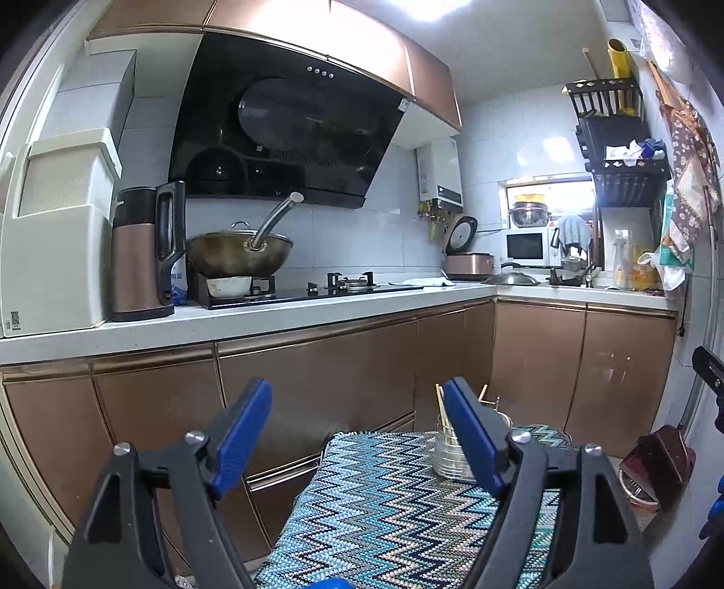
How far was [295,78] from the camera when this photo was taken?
689 mm

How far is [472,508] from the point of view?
1.209 feet

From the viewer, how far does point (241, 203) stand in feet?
3.270

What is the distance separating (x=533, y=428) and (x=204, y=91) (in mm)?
1359

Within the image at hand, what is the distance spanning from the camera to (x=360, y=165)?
44.10 inches

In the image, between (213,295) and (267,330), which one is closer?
(267,330)

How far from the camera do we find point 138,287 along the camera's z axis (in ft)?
1.319

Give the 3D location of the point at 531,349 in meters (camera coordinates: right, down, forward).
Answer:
(0.779, 0.198, 1.063)

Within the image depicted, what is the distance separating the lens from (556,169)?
4.181 feet

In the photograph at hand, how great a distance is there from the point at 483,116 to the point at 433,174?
0.769m

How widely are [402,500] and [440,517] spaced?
0.268ft

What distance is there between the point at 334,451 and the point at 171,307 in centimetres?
47.9

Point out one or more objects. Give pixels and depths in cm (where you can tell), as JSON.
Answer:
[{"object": "holder", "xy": [448, 453], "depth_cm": 45.7}, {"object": "kettle", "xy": [140, 258], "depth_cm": 40.2}, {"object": "dustpan", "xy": [656, 467]}]

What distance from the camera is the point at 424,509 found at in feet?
1.276

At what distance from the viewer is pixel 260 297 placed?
0.735m

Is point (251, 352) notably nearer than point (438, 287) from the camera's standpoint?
Yes

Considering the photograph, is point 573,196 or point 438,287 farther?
point 573,196

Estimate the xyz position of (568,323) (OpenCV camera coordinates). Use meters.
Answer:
(0.882, 0.074, 0.918)
